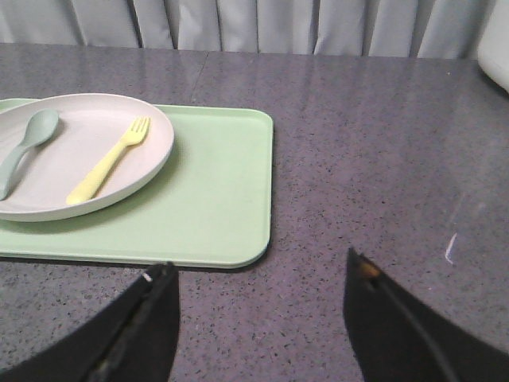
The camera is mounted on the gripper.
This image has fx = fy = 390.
[request] On which side should I place a label so it stays clear of the yellow fork near [85, 190], right or left?
[reply] right
[request] The pale green spoon near [41, 126] would linger in the frame longest under a pan in which direction, right or left?
[reply] left
